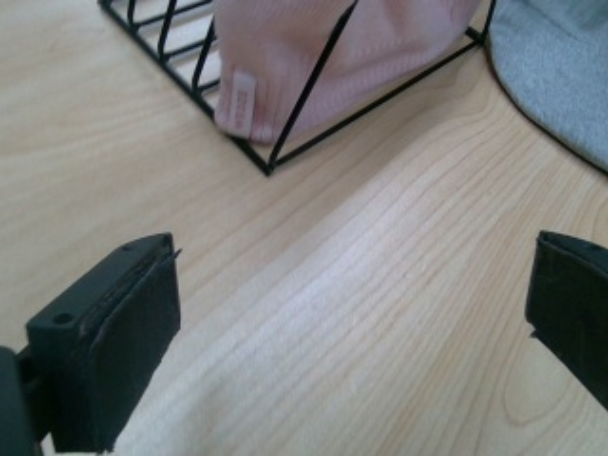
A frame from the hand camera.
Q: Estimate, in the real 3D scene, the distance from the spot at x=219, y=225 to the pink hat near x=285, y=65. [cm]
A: 7.3 centimeters
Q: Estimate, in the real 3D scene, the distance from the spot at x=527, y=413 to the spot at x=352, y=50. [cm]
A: 17.1 centimeters
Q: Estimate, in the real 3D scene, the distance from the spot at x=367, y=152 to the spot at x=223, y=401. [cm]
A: 13.7 centimeters
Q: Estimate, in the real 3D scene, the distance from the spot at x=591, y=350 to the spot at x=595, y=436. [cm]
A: 11.6 centimeters
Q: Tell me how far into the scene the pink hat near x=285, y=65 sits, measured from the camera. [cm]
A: 16.8 centimeters
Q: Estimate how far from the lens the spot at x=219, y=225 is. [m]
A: 0.184 meters
